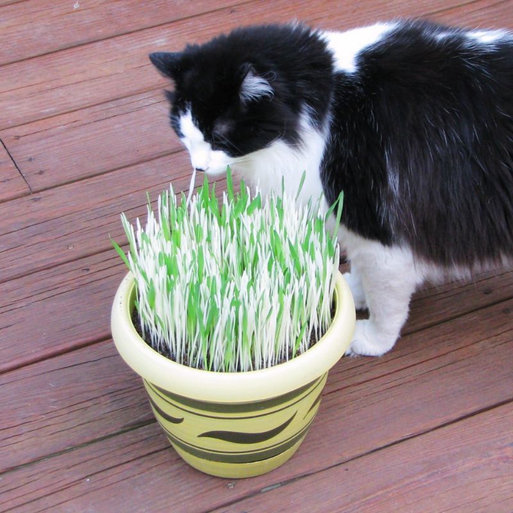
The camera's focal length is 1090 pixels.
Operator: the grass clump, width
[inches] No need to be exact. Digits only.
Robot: 8
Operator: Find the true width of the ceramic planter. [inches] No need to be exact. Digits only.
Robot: 8
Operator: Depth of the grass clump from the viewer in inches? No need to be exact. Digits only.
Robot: 40
